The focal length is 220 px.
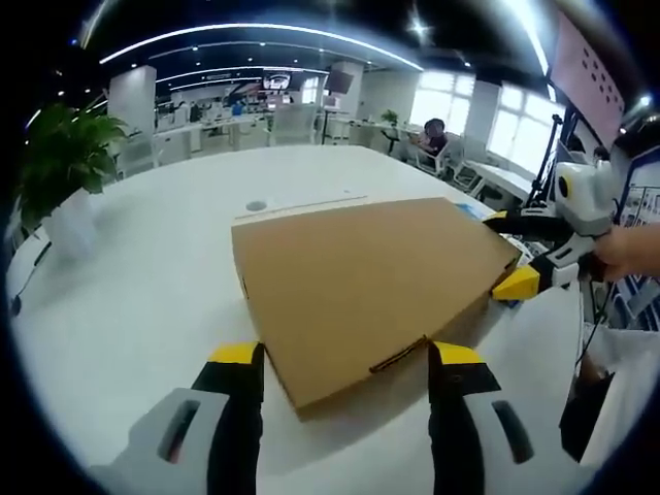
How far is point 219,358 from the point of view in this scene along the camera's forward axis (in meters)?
0.081

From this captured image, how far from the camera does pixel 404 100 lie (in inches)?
175.05

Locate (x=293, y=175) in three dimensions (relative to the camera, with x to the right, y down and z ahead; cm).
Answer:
(-13.5, -20.7, 56.0)

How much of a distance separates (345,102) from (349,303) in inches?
257.82

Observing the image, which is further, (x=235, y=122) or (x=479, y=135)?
(x=479, y=135)

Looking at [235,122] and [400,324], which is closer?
[400,324]

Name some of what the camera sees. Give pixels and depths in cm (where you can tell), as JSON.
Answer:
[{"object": "white table", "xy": [144, 289]}, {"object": "potted green plant", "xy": [62, 155]}, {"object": "flat brown cardboard shoe box", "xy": [361, 284], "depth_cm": 14.3}, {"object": "seated person", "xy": [435, 134], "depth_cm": 250.3}]

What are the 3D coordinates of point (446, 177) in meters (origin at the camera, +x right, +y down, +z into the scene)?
(1.576, -1.123, 2.929)

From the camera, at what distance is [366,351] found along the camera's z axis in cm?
10.6

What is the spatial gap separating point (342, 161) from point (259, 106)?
513.2cm

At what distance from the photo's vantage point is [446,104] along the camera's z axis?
3.730 meters

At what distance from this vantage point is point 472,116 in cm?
335.1

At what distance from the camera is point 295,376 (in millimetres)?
89

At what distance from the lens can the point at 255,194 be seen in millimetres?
442

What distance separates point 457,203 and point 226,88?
20.767ft

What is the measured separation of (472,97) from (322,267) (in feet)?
17.370

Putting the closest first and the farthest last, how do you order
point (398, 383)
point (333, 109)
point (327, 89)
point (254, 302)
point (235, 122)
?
point (254, 302), point (398, 383), point (235, 122), point (327, 89), point (333, 109)

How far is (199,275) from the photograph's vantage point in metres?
0.239
